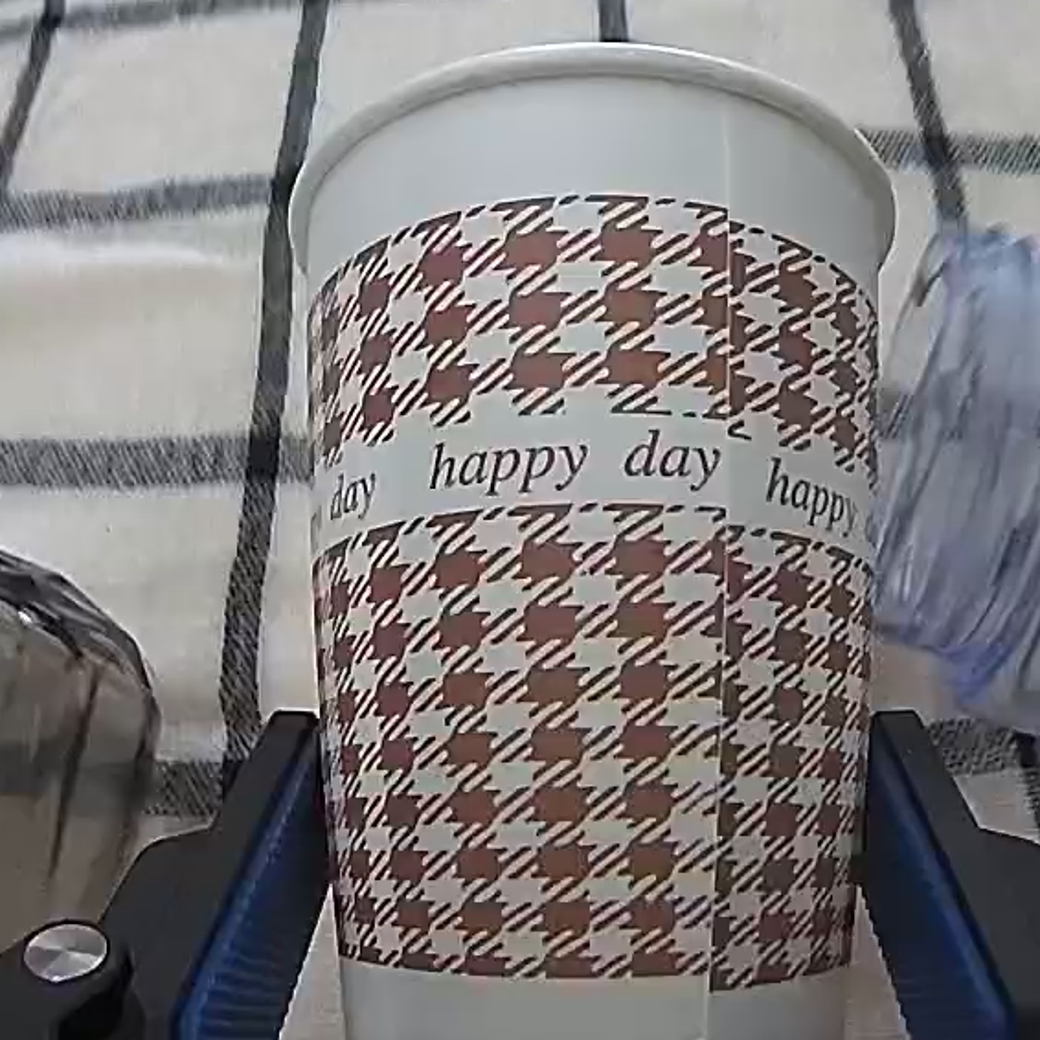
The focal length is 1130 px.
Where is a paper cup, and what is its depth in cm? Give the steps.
Position in the image: (588, 278)
Edge pixels: (316, 568), (868, 568)
Size in the image = 868 - 316 = 552 px
True size ≈ 5.2 cm
Depth = focal length · true size / size in the image = 1130 · 5.2 / 552 = 10.6 cm
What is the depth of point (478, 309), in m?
0.10
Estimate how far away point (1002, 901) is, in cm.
8.4
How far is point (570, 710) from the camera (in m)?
0.09
